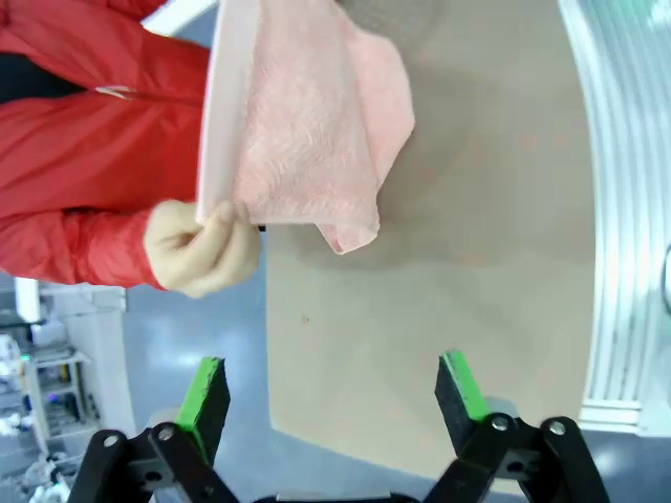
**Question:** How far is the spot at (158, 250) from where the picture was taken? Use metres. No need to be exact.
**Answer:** ~0.30 metres.

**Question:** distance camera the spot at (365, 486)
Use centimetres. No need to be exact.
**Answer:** ~168 centimetres.

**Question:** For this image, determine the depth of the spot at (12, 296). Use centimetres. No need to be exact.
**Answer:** ~360 centimetres.

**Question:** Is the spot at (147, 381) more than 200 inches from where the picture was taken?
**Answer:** No.

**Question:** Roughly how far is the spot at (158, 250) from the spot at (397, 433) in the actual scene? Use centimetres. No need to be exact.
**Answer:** ~51 centimetres.

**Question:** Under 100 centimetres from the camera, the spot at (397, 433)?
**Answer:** Yes.

